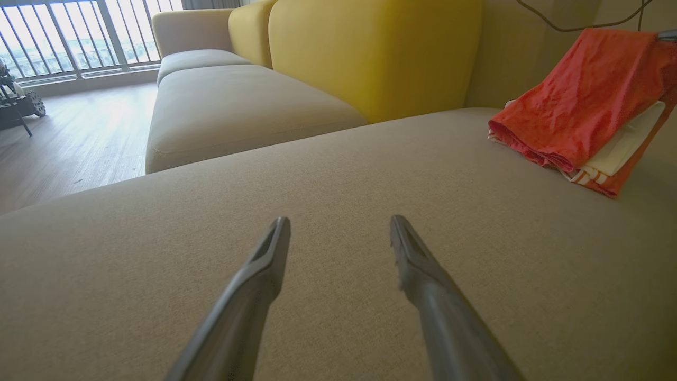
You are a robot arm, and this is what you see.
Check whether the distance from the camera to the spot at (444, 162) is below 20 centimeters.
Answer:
no
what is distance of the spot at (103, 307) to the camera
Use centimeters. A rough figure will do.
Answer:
approx. 19 centimeters
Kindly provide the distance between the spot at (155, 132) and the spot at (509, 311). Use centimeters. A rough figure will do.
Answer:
approx. 76 centimeters
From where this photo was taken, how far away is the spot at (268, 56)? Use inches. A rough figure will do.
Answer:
approx. 61 inches
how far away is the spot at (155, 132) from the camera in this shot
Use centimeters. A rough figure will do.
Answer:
approx. 62 centimeters
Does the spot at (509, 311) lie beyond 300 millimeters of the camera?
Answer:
no
